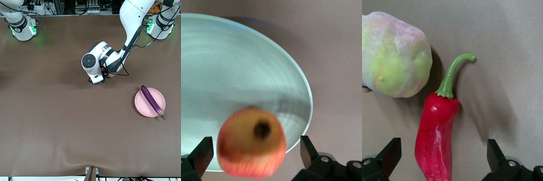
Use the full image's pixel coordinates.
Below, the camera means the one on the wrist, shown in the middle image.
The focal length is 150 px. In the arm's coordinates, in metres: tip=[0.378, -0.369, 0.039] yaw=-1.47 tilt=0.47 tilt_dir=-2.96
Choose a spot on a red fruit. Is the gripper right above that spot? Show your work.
Red fruit: at (252, 142)
Where the gripper would land: (256, 143)
Offset right in the picture ≈ -0.003 m
Offset up in the picture ≈ 0.016 m
Picture right, in the arm's axes = (cos(yaw), sin(yaw)) = (cos(-1.47), sin(-1.47)) = (0.101, -0.995)
Picture up, in the arm's axes = (-sin(yaw), cos(yaw)) = (0.995, 0.101)
Move = offset right × picture right + offset up × picture up = -0.003 × (0.101, -0.995) + 0.016 × (0.995, 0.101) = (0.016, 0.005) m
Target = tip + move = (0.378, -0.369) + (0.016, 0.005) = (0.394, -0.364) m
Distance to move = √(0.016² + 0.005²) = 0.017 m
Lined up (within 0.02 m)? 0.017 < 0.02, so yes
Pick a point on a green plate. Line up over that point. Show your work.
Green plate: at (193, 81)
Where the gripper would land: (256, 143)
Offset right in the picture ≈ -0.065 m
Offset up in the picture ≈ 0.061 m
Picture right, in the arm's axes = (cos(yaw), sin(yaw)) = (cos(-1.47), sin(-1.47)) = (0.101, -0.995)
Picture up, in the arm's axes = (-sin(yaw), cos(yaw)) = (0.995, 0.101)
Move = offset right × picture right + offset up × picture up = -0.065 × (0.101, -0.995) + 0.061 × (0.995, 0.101) = (0.054, 0.071) m
Target = tip + move = (0.378, -0.369) + (0.054, 0.071) = (0.432, -0.298) m
Distance to move = √(0.054² + 0.071²) = 0.089 m
Already lined up (within 0.02 m)? 0.089 ≥ 0.02, so no
